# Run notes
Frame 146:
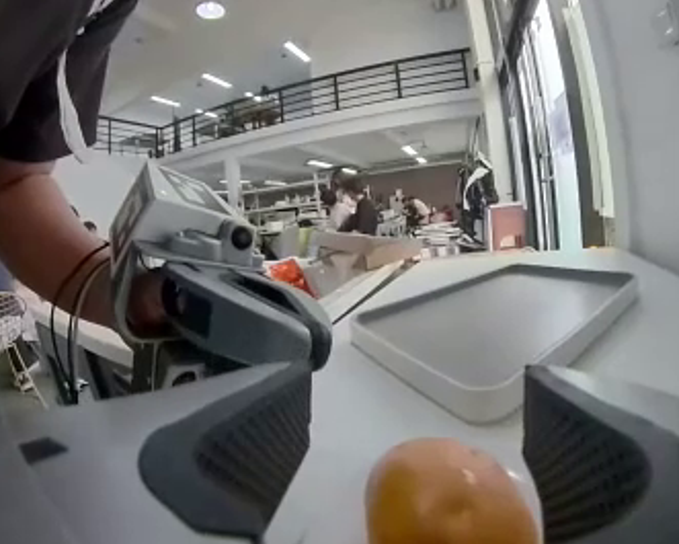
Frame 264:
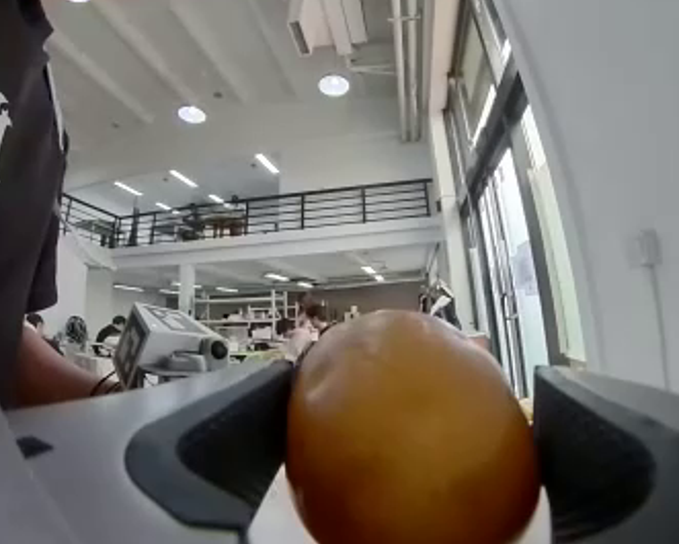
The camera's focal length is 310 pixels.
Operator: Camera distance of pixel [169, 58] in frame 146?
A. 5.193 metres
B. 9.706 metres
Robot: A
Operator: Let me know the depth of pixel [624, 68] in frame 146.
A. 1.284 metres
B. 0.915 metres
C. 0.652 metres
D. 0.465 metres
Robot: D
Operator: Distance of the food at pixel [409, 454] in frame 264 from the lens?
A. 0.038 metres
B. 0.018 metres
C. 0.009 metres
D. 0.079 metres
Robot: D
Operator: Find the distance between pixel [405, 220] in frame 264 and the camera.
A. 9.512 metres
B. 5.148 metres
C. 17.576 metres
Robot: B
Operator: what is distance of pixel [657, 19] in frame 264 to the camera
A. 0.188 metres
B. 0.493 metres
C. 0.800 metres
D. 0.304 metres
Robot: D
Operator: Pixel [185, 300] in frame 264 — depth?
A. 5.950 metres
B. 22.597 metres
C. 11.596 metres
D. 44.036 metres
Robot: A
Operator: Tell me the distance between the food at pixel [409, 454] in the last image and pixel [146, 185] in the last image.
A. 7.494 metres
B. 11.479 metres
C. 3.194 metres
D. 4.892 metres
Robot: A
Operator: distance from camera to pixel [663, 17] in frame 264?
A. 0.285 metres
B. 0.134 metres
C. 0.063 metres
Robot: A
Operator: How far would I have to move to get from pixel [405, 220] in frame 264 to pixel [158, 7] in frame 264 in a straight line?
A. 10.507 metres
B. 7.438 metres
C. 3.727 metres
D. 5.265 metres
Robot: D
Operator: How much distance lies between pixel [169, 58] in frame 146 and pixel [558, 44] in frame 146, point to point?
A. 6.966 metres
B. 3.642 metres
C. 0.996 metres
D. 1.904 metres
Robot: A
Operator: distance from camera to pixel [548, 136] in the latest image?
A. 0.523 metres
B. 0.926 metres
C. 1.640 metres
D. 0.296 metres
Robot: B
